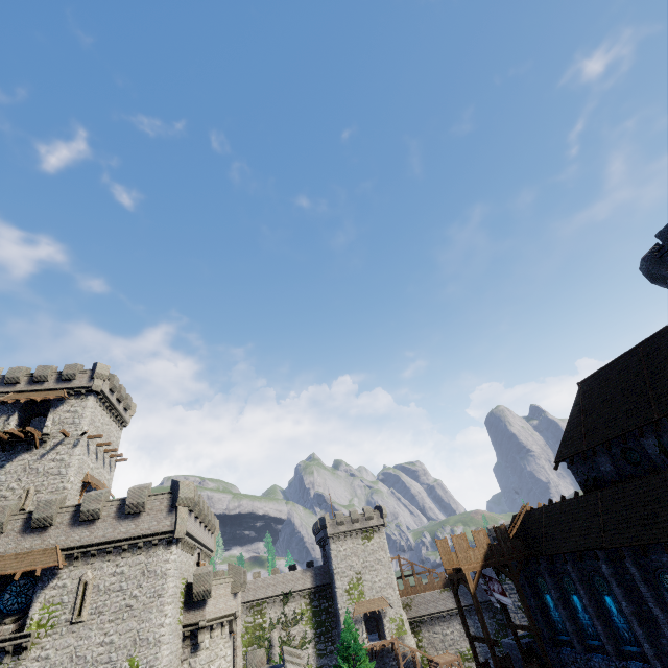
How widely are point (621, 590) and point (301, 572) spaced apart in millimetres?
45862

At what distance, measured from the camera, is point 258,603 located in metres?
50.9

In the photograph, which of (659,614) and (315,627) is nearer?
(659,614)

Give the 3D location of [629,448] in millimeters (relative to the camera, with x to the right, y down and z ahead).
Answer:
(20612, 7961, 23266)

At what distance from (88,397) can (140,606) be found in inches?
866

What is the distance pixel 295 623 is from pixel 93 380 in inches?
1790

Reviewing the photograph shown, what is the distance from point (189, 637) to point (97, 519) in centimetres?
1147

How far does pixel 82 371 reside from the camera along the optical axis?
121ft

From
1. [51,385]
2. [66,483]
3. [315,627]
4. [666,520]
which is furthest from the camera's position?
[315,627]

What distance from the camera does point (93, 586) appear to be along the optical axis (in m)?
23.0

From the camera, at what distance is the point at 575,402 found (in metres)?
29.2

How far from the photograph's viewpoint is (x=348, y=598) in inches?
1994

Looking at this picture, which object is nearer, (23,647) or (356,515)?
(23,647)

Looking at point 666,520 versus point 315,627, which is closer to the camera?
point 666,520

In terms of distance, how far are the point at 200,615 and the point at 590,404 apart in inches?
1394

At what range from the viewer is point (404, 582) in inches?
2169

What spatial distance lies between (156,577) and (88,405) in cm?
2021

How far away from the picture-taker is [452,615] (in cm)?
5219

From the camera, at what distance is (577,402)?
1139 inches

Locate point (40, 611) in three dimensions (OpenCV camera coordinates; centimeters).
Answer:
(-1922, 1812, 2184)

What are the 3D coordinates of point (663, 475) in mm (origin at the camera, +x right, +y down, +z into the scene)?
(19688, 8456, 19969)

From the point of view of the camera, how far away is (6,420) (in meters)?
33.2

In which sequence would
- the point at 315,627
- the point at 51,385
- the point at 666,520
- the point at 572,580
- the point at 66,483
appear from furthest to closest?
the point at 315,627 → the point at 51,385 → the point at 66,483 → the point at 572,580 → the point at 666,520
